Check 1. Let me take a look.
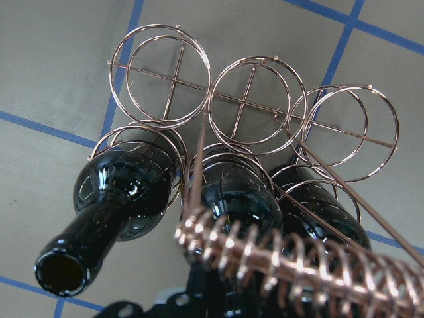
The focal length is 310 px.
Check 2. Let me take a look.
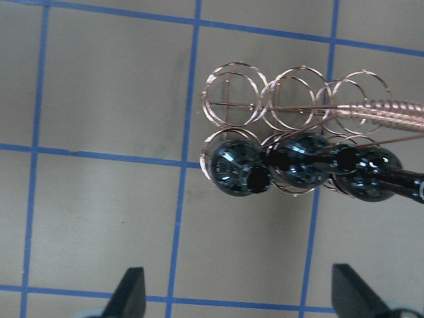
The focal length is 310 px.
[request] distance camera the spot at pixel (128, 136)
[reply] approx. 51.2 centimeters
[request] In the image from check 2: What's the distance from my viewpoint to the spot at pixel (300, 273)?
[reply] approx. 54.9 centimeters
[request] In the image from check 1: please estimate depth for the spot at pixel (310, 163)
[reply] approx. 37.9 centimeters
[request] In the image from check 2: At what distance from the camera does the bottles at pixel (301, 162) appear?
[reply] approx. 35.6 centimeters
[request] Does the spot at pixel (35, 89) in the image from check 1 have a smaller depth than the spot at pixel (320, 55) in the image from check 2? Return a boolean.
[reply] true
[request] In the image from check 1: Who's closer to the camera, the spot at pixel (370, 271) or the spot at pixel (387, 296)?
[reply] the spot at pixel (387, 296)
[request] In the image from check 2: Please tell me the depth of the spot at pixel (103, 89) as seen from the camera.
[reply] approx. 50.5 centimeters
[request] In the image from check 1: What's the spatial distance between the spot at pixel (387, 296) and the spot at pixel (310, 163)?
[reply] approx. 28.8 centimeters
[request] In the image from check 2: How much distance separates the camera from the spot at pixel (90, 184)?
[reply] approx. 51.2 centimeters
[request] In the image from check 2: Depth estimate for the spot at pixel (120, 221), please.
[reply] approx. 51.9 centimeters
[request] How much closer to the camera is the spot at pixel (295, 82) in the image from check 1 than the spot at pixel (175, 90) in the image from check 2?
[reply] 14.5 centimeters
